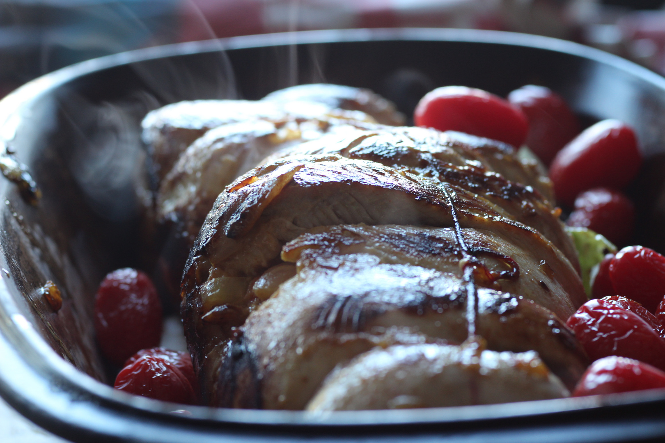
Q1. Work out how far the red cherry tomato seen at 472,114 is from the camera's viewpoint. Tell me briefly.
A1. The camera is 10.1 inches from the red cherry tomato seen at 472,114.

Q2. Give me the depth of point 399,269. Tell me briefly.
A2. 5.7 inches.

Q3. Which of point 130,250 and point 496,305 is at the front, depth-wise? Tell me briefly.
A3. Point 496,305 is the nearer one.

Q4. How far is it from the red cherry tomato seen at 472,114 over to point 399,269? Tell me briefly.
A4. Best guess: 4.8 inches.

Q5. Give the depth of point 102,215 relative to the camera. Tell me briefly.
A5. Maybe 9.5 inches.

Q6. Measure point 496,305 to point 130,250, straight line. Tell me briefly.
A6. ~5.6 inches

